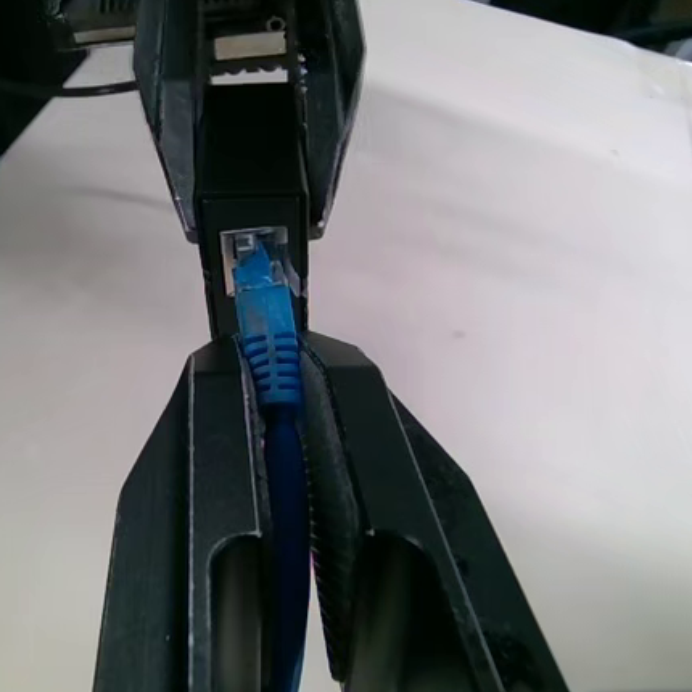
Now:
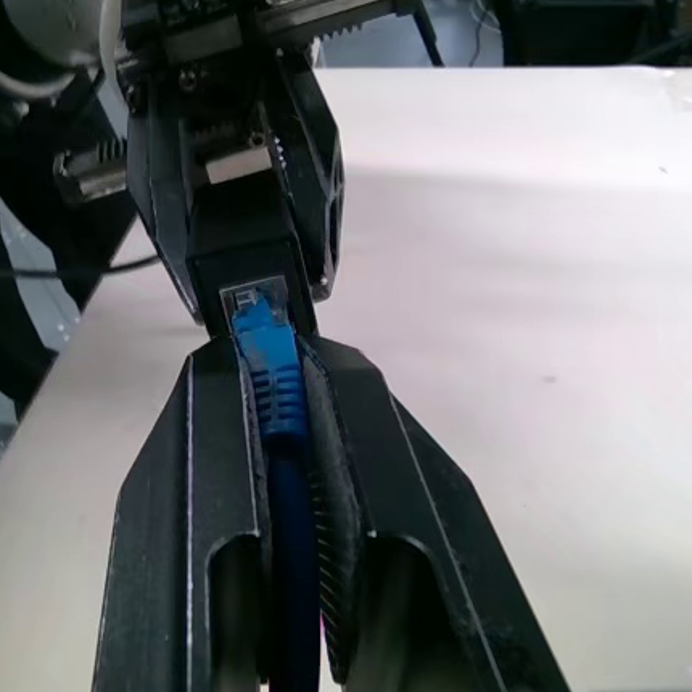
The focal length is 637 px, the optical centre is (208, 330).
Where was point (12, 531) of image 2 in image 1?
out of view
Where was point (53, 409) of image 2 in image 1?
out of view
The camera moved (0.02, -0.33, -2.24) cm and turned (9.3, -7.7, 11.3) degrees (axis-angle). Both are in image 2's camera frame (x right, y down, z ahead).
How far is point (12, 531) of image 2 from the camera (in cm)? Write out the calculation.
Same point in image 1: out of view, so can't triangulate
Depth: about 27.0 cm
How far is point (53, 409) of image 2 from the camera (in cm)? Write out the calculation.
Same point in image 1: out of view, so can't triangulate
Depth: about 31.8 cm
